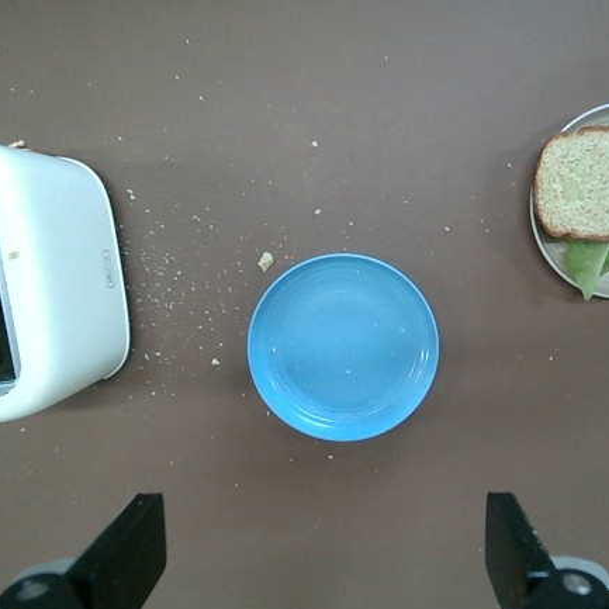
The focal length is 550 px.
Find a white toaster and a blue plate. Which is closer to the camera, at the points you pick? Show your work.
White toaster: at (17, 314), depth ≈ 41.3 cm
Blue plate: at (343, 335), depth ≈ 58.3 cm
Compare the depths: 41.3 < 58.3
Closer: white toaster
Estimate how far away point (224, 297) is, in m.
0.581
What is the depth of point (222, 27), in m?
0.547
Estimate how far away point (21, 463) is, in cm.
59.8
